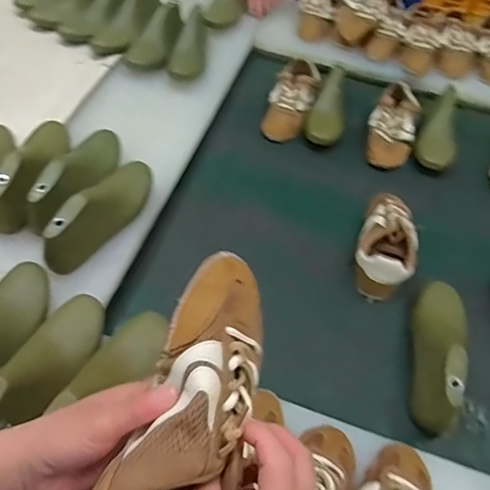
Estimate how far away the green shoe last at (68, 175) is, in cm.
73.7
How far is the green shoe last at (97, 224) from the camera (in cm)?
69.6
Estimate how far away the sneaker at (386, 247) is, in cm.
77.1
